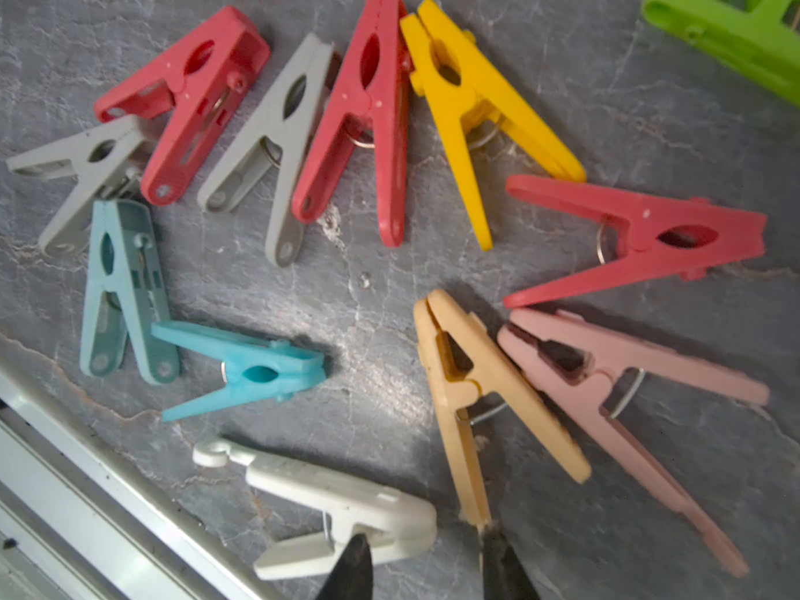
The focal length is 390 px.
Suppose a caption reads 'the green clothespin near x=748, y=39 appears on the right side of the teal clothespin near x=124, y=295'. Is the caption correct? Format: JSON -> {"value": "yes"}
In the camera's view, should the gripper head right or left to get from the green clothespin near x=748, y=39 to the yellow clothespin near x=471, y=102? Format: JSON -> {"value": "left"}
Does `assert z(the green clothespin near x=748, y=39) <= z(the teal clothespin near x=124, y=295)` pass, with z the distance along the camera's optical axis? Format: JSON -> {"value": "yes"}
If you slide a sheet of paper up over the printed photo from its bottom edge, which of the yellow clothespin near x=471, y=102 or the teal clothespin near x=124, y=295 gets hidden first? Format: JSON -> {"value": "the teal clothespin"}
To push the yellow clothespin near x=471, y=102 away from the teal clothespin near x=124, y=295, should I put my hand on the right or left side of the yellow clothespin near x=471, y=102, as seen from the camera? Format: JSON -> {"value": "left"}
